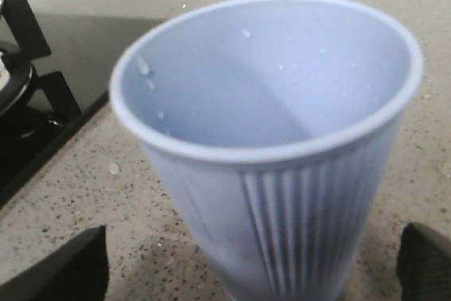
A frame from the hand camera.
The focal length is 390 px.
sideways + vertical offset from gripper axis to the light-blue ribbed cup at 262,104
Right: 0.1 inches and up: 1.3 inches.
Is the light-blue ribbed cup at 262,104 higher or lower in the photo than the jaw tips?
Higher.
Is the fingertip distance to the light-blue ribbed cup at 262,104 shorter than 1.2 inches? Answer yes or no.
No.
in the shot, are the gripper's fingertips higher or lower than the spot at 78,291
Higher.
